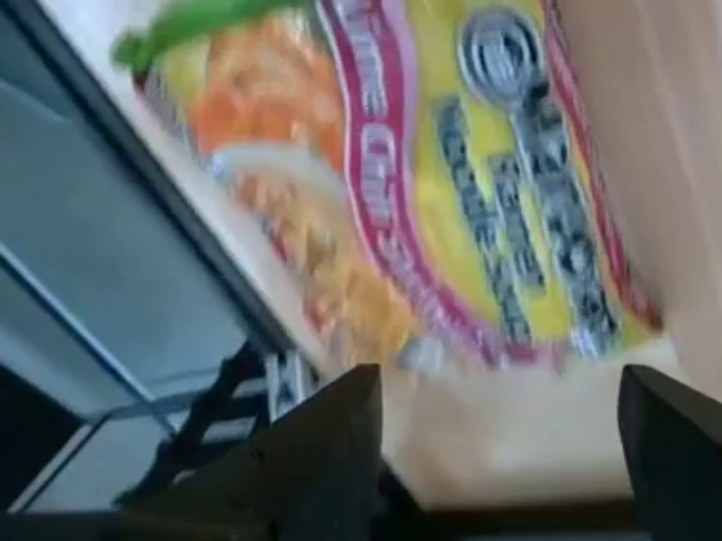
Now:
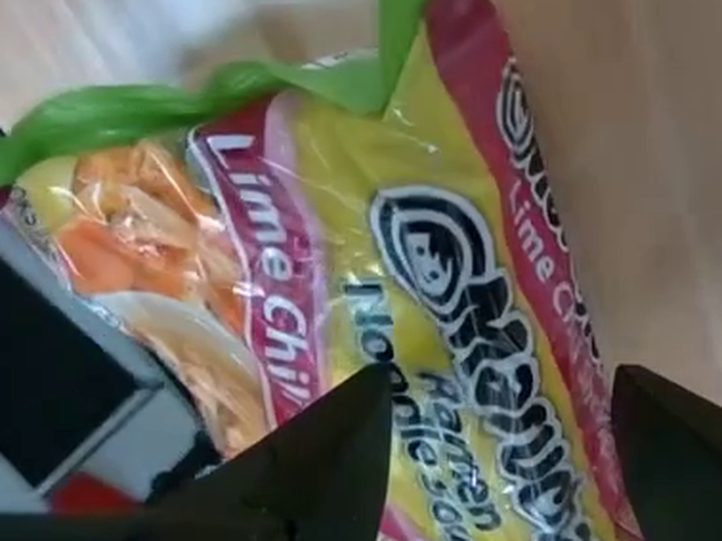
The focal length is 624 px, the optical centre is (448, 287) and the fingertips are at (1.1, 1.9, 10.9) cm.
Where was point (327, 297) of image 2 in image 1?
[415, 117]
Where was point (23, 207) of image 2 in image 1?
[162, 85]
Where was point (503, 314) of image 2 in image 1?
[547, 98]
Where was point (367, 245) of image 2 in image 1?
[453, 67]
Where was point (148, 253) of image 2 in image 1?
[265, 108]
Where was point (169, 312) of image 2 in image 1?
[277, 160]
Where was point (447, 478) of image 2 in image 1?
[506, 253]
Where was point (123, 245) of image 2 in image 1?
[245, 104]
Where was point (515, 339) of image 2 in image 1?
[555, 114]
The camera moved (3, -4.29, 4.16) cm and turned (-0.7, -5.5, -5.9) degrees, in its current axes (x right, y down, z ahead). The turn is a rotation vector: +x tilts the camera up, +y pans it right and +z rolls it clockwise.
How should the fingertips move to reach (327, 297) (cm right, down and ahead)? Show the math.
In image 1: (415, 117)
Lens distortion: small
Corrected for the turn = (415, 117) rotated by (0.7, 5.5, 5.9) degrees = (493, 109)
Parallax in y = 109 - 297 = -188 px
Pixels from centre = 109 - 287 = -178 px
Depth = (focal length * move down - pixels from centre * move ahead) / parallax = (624 * (-4.29) - (-178) * 4.16) / (-188) = (-2676.96 - (-740.48)) / (-188) = -1936.48 / (-188) = 10.3 cm
Right of the camera = (x - centre x) * depth / focal length = (327 - 448) * 10.3 / 624 = -2.0 cm
Down from the camera = (y - centre y) * depth / focal length = (297 - 287) * 10.3 / 624 = 0.2 cm
Offset = (right, down, depth) - fingertips = (-2.0, 0.2, 10.3) - (1.1, 1.9, 10.9) = (-3.1, -1.7, -0.6) cm
If I closed now, would that point be between the fingertips? maybe
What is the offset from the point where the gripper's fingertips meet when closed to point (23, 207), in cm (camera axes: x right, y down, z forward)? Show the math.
In image 1: (162, 85)
Lens distortion: small
Corrected for the turn = (162, 85) rotated by (0.7, 5.5, 5.9) degrees = (252, 60)
Parallax in x = 252 - 23 = 229 px
Pixels from centre = 252 - 448 = -196 px
Depth = (focal length * move right - pixels from centre * move ahead) / parallax = (624 * 3 - (-196) * 4.16) / 229 = (1872 - (-815.36)) / 229 = 2687.36 / 229 = 11.7 cm
Right of the camera = (x - centre x) * depth / focal length = (23 - 448) * 11.7 / 624 = -8.0 cm
Down from the camera = (y - centre y) * depth / focal length = (207 - 287) * 11.7 / 624 = -1.5 cm
Offset = (right, down, depth) - fingertips = (-8.0, -1.5, 11.7) - (1.1, 1.9, 10.9) = (-9.1, -3.4, 0.8) cm
If I closed now, would that point be between the fingertips? no
